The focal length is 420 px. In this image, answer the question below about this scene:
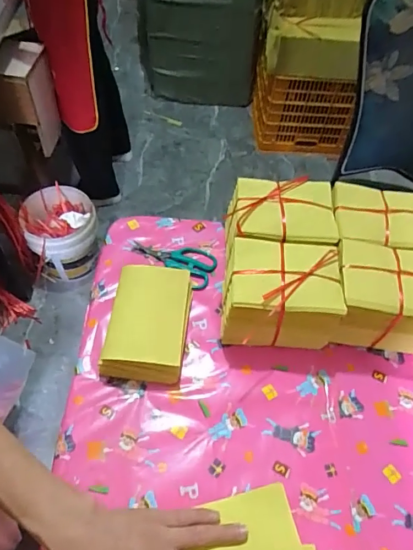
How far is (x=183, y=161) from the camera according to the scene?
1.935m

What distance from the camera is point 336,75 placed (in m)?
1.591

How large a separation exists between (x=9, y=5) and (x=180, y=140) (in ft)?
2.881

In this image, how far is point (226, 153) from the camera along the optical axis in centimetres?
191.0

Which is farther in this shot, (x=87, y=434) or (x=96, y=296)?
(x=96, y=296)

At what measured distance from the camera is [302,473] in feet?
1.905

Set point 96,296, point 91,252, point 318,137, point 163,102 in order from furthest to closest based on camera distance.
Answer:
1. point 163,102
2. point 318,137
3. point 91,252
4. point 96,296

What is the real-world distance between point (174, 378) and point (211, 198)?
1.346m

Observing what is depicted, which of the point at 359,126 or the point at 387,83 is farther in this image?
the point at 359,126

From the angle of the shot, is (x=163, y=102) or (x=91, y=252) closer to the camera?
(x=91, y=252)

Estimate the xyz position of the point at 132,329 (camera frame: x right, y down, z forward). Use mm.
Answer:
(-107, 80, 613)

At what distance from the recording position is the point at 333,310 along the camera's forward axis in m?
0.579

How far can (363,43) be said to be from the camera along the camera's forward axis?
3.473 feet

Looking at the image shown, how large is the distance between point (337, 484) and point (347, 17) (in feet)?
5.071

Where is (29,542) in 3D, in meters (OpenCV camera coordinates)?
(-0.190, 0.287, 0.454)

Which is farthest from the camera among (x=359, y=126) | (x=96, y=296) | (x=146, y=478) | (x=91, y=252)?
(x=91, y=252)

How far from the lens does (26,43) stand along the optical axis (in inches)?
51.50

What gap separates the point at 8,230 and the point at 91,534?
1.140m

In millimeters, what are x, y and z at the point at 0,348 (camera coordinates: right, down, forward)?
(-494, 178, 1015)

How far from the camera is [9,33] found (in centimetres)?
136.9

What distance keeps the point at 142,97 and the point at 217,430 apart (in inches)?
72.40

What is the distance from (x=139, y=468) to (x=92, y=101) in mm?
1186

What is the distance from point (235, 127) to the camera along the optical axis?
6.597 ft
